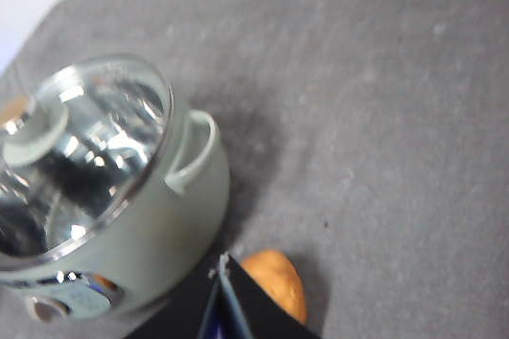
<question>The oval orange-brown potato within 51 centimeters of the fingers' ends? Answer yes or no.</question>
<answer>Yes</answer>
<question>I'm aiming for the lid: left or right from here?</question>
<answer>Left</answer>
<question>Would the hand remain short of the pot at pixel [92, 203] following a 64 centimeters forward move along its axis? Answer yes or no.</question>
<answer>No</answer>
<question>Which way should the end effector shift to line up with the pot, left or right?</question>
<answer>Left</answer>
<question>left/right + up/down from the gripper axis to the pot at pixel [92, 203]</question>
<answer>Left by 14.6 centimeters, then down by 12.9 centimeters</answer>
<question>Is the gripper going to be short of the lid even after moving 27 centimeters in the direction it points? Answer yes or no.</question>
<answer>Yes</answer>
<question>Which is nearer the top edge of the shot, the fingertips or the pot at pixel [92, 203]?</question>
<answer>The pot at pixel [92, 203]</answer>
